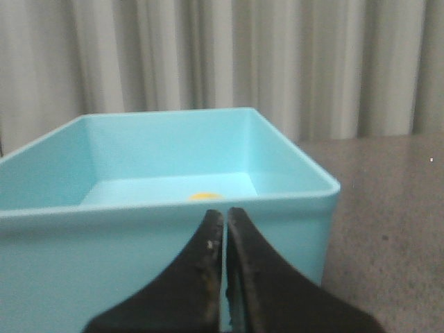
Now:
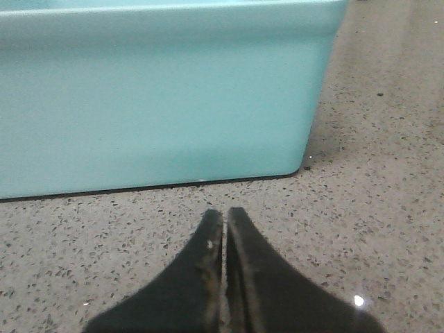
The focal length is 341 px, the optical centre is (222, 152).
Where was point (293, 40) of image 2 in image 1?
[297, 218]
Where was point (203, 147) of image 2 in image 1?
hidden
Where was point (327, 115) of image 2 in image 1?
[338, 260]
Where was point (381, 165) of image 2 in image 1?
[391, 315]
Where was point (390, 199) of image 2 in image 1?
out of view
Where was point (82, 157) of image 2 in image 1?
hidden
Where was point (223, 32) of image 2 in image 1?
hidden
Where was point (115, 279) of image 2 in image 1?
out of view
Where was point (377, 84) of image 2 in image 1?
[382, 226]
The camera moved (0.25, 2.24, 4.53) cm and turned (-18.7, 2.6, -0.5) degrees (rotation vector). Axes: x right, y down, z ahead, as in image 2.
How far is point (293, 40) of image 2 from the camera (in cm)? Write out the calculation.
Match in image 1: (297, 218)
Lens distortion: small
Without the rotation = (297, 218) rotated by (18.7, -2.6, 0.5) degrees = (280, 106)
Shift in y = 106 - 40 = 66 px
Pixels from centre = 106 - 152 = -46 px
Depth = (focal length * move down - pixels from centre * move ahead) / shift = (341 * 2.24 - (-46) * 4.53) / 66 = (763.84 - (-208.38)) / 66 = 972.22 / 66 = 14.7 cm
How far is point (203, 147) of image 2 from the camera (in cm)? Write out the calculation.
Match in image 1: hidden, so can't triangulate
Depth ~ 18.2 cm
